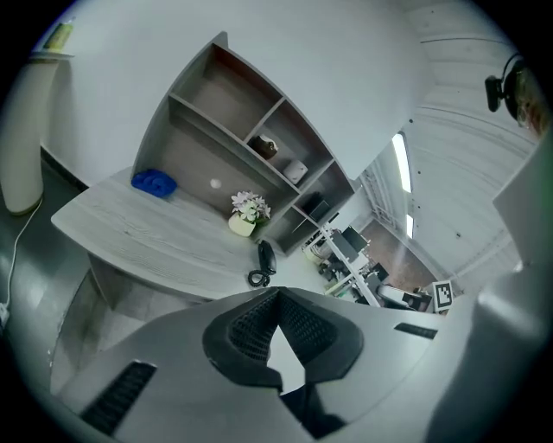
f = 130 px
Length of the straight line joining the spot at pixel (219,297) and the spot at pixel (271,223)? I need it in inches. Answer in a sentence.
The distance of the spot at pixel (219,297) from the spot at pixel (271,223) is about 15.4 in.
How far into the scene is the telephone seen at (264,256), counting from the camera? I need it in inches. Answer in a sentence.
The estimated depth of the telephone seen at (264,256) from the camera is 22.2 in.
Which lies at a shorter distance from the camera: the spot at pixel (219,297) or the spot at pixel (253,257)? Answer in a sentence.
Comparing how far the spot at pixel (219,297) and the spot at pixel (253,257) are from the camera, the nearer is the spot at pixel (219,297).
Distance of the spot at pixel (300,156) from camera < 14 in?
no
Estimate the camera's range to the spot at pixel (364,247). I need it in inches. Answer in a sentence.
Measured from the camera, the spot at pixel (364,247) is 92.8 in away.
